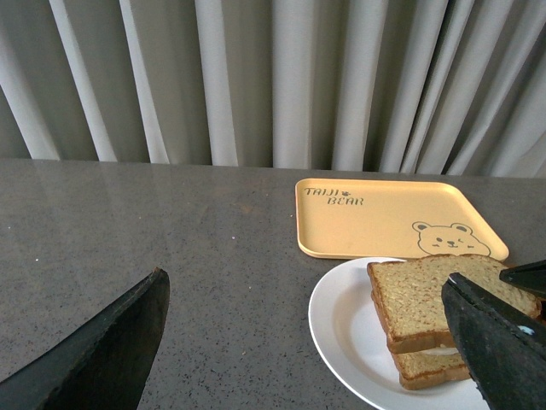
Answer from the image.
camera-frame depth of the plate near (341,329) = 0.369 metres
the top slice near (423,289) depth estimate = 0.345 metres
